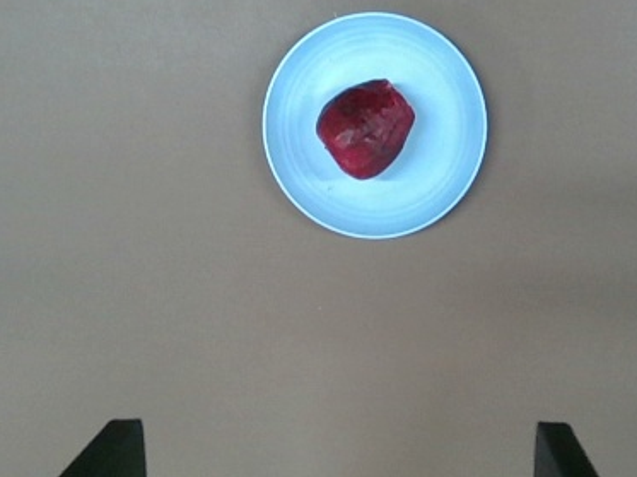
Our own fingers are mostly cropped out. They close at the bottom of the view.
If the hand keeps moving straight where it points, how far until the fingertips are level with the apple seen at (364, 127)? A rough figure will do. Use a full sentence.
Looking down the gripper's axis, the fingertips are behind the apple seen at (364, 127) by 0.38 m.
